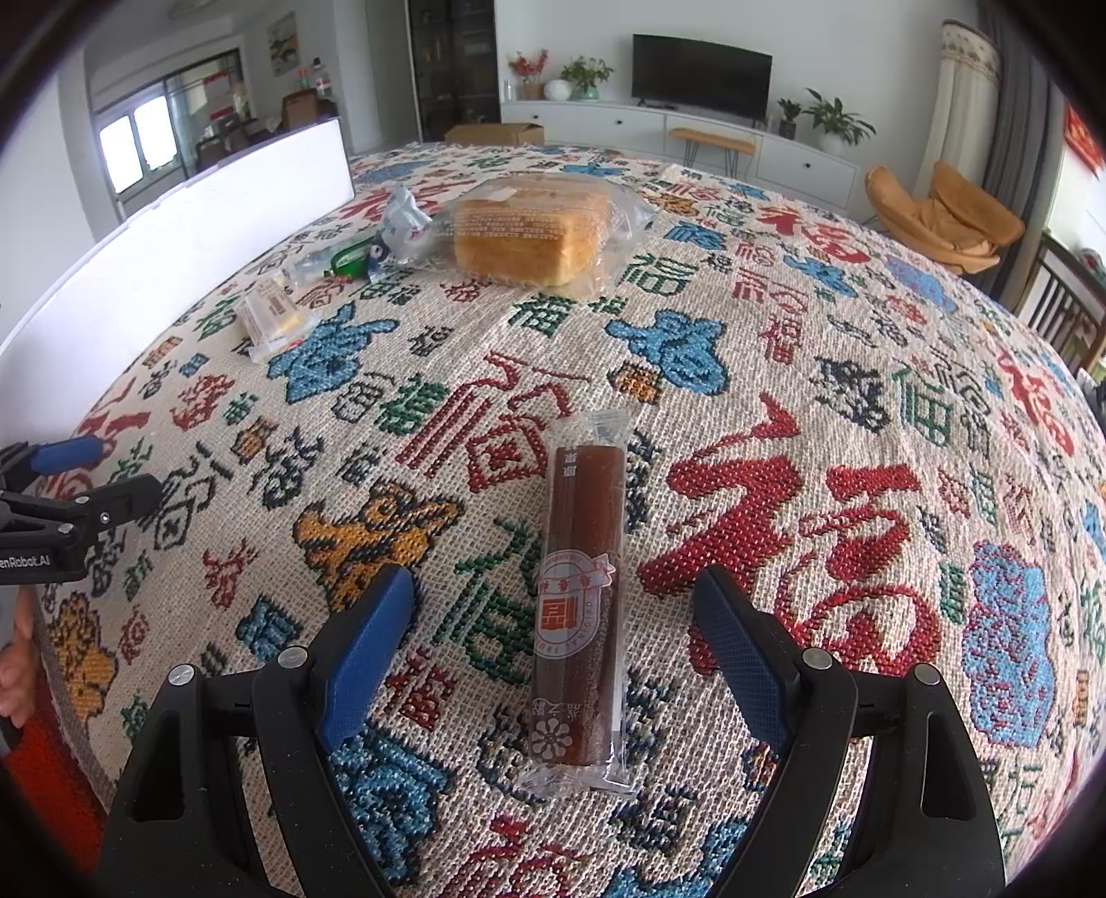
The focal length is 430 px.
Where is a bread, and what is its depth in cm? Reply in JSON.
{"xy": [539, 238], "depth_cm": 18.6}
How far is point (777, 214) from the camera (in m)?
0.320
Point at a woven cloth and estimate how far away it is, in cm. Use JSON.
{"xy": [850, 432], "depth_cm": 15.2}
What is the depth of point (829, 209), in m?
1.792
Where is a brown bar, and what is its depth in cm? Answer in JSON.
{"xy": [574, 656], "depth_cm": 9.0}
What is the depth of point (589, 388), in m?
0.167
